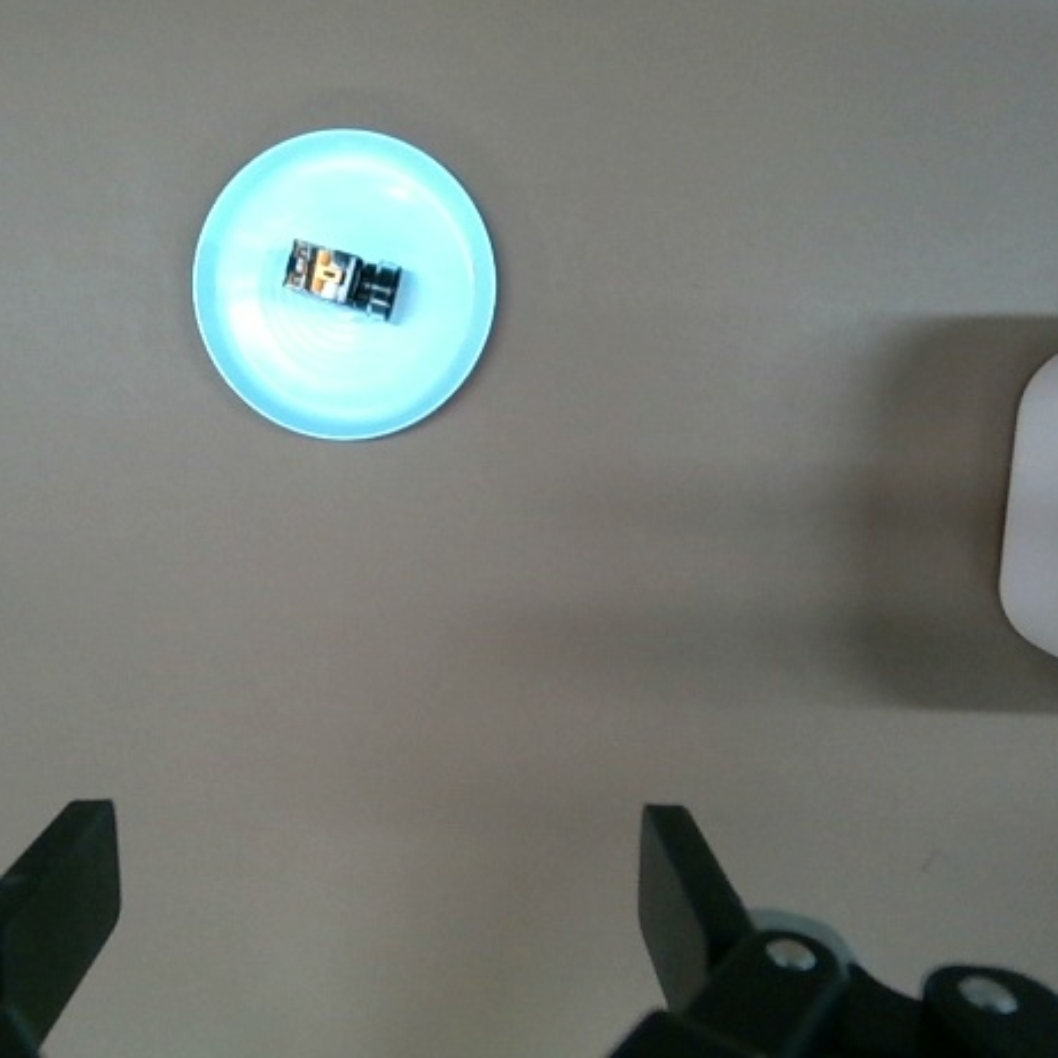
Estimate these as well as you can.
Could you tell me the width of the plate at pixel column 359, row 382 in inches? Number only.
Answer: 7.4
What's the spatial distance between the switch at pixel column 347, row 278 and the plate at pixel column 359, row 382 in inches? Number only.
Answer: 2.7
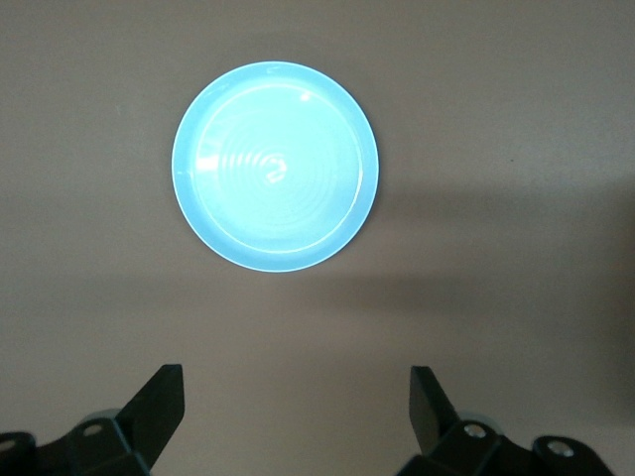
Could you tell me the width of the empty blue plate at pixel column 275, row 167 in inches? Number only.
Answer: 7.3
